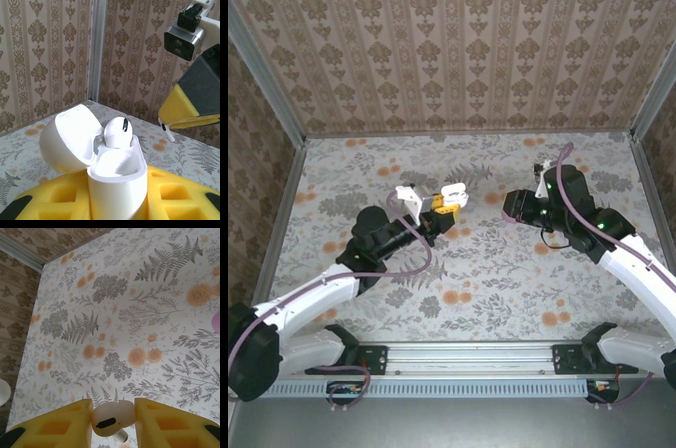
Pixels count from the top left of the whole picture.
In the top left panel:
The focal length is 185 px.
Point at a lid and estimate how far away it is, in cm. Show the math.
Location: (68, 139)
Endpoints: (54, 117), (89, 165)
Size in the image = sqrt((89 - 54)^2 + (165 - 117)^2) = 59 px
Actual size ≈ 2.0 cm
Distance from the camera = focal length * actual size / size in the image = 185 * 2.0 / 59 = 6.3 cm
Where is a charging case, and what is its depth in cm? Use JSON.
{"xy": [115, 182], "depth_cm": 5.5}
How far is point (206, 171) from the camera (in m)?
0.515
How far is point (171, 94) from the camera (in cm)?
17.1
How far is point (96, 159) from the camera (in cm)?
6.7
